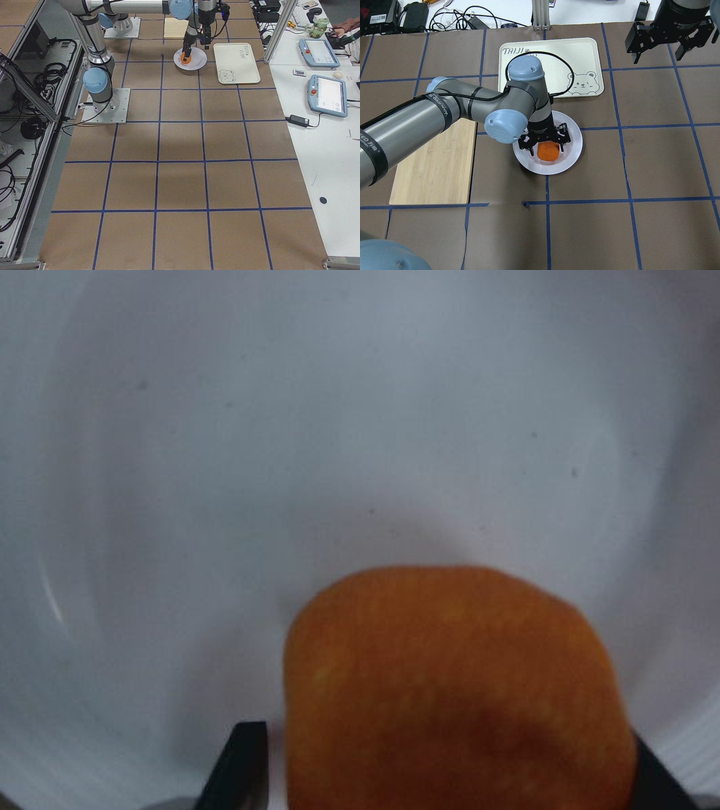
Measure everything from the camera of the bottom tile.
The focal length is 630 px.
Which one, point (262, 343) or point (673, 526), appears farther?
point (673, 526)

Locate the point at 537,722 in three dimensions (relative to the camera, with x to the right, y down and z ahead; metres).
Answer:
(0.032, 0.033, 0.114)

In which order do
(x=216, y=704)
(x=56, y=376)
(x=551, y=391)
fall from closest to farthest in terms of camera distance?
1. (x=56, y=376)
2. (x=551, y=391)
3. (x=216, y=704)

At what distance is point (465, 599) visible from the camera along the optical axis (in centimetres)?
12.8

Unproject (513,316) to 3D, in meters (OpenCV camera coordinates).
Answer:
(0.031, -0.046, 0.126)

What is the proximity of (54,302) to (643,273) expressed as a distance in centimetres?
10.7

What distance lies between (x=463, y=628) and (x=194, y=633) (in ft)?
0.220

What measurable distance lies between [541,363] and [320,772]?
3.71 inches

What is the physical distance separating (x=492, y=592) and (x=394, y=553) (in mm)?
29

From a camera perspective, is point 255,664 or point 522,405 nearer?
point 522,405

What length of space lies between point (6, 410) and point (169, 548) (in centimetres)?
4.5

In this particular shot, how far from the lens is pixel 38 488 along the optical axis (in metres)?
0.121

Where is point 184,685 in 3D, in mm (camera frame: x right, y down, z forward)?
(-42, 35, 153)

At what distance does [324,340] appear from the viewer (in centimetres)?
12.7

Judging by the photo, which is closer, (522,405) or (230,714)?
(522,405)

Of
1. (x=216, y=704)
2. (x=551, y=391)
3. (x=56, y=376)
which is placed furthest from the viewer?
(x=216, y=704)

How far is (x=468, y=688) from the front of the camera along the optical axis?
115mm

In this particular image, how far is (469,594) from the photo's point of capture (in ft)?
0.427

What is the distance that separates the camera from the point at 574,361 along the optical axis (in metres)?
0.132

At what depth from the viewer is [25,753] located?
0.139 m

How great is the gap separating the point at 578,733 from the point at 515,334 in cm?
8.0

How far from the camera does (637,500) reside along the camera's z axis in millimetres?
150

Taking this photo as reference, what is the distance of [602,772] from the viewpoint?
117 millimetres
